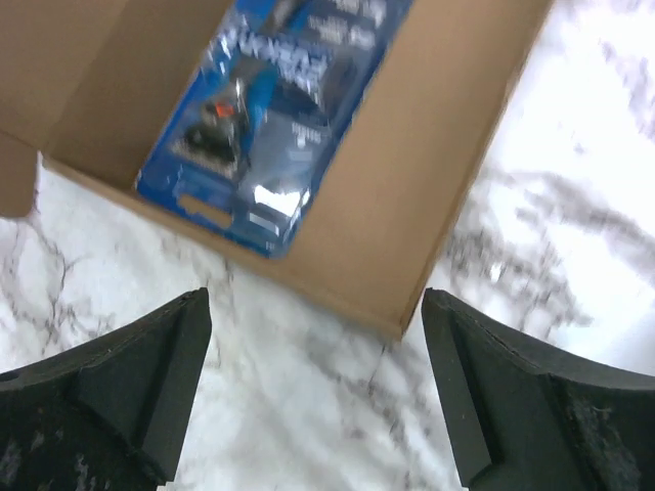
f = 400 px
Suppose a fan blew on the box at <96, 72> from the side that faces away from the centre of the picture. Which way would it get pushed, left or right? right
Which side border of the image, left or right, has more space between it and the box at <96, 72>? right
